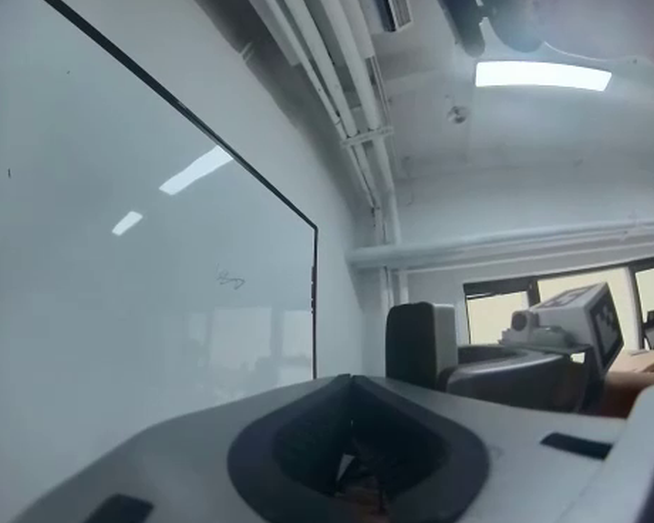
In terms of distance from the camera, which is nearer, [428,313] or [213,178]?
[428,313]

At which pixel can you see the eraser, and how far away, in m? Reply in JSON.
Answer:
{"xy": [417, 343], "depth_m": 0.121}

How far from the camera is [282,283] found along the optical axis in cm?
62.3

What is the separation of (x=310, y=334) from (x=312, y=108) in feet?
6.152

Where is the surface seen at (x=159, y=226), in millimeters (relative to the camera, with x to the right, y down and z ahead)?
(-283, -60, 319)

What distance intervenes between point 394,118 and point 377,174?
61.3 centimetres

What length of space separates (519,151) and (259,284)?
3.234 metres

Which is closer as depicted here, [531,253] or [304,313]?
[304,313]

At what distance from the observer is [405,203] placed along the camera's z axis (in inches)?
91.01

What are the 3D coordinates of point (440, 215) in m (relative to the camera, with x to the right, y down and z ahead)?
(1.226, -0.519, 2.129)

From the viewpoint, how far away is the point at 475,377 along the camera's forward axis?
3.80 inches

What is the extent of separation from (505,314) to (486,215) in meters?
1.168

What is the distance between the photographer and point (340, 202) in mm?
2071

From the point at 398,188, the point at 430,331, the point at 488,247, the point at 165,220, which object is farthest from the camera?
the point at 398,188

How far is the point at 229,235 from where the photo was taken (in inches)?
18.27

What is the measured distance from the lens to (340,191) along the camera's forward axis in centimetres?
211.0

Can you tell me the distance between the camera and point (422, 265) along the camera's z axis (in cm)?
216.4

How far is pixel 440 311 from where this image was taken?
119 millimetres
